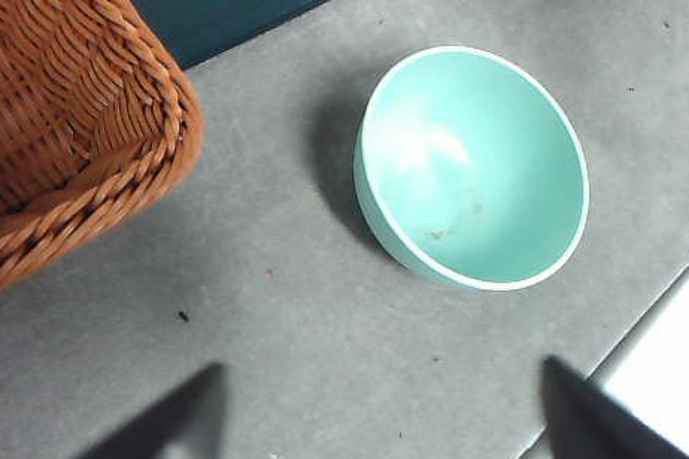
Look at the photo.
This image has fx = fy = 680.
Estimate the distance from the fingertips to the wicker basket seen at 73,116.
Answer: 22.2 cm
